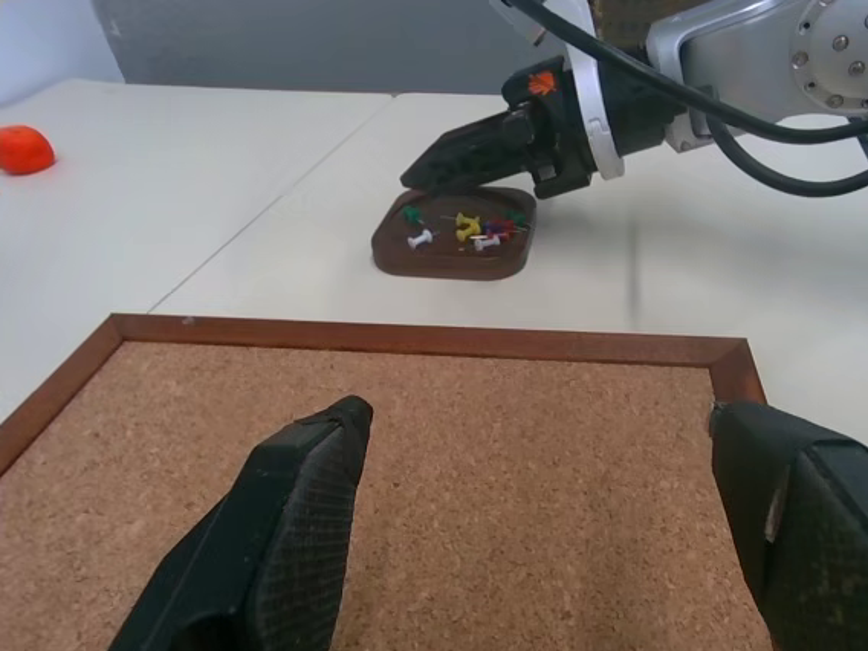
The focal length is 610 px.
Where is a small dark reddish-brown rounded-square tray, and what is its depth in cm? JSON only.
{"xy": [460, 252], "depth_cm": 31.9}
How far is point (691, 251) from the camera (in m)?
0.330
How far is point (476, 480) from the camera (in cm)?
20.5
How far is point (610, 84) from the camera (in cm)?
26.4
